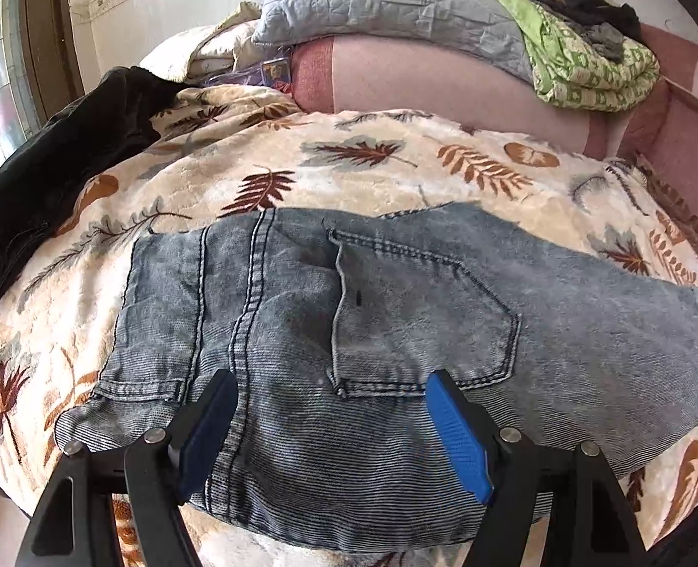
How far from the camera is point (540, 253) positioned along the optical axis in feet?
0.766

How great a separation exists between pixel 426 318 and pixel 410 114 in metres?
0.498

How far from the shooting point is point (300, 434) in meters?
0.110

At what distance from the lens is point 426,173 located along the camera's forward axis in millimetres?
350

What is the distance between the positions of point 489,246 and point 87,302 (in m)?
0.339

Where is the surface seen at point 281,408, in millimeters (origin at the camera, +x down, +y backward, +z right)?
(52, -117, -28)

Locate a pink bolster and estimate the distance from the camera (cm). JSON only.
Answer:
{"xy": [431, 82], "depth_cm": 52.0}

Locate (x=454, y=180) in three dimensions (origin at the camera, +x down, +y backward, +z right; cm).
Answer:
(-12.6, -34.4, 13.1)

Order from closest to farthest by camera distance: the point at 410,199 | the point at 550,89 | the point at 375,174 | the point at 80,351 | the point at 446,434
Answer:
the point at 446,434 → the point at 80,351 → the point at 410,199 → the point at 375,174 → the point at 550,89

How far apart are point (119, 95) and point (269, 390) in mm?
558

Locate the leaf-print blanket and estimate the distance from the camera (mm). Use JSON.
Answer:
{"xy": [356, 162], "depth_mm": 363}

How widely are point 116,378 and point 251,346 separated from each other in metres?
0.087

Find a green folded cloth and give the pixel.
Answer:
(590, 62)

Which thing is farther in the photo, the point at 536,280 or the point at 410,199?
the point at 410,199

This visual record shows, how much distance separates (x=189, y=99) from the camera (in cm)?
53.5

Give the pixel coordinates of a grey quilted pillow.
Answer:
(391, 8)

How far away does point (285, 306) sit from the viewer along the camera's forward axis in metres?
0.147

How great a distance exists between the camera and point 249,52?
0.494 metres

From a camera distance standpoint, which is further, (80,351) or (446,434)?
(80,351)

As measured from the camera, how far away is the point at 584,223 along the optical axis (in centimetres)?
28.6

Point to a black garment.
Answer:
(34, 201)

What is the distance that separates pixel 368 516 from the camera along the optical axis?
8.5cm
